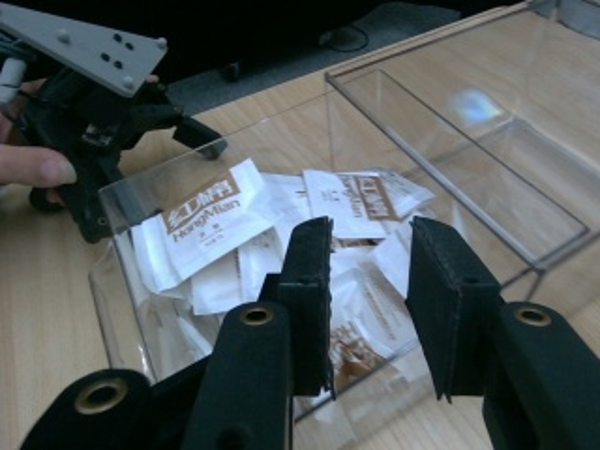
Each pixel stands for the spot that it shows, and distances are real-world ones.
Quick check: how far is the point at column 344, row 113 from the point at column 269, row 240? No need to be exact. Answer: approx. 8 cm
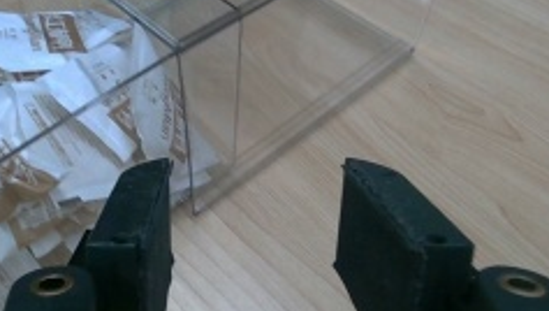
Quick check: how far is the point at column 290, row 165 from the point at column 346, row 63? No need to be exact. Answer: approx. 6 cm
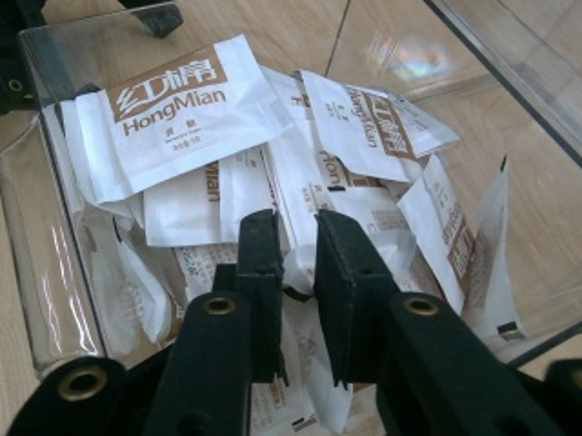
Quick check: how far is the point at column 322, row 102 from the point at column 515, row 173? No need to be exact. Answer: approx. 16 cm
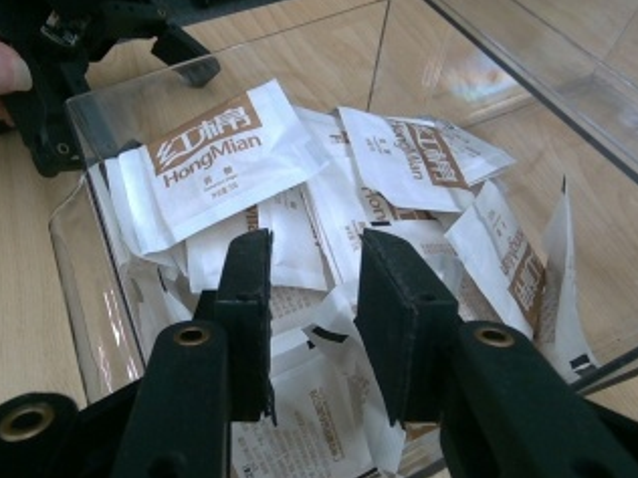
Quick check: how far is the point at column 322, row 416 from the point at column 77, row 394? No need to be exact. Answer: approx. 11 cm
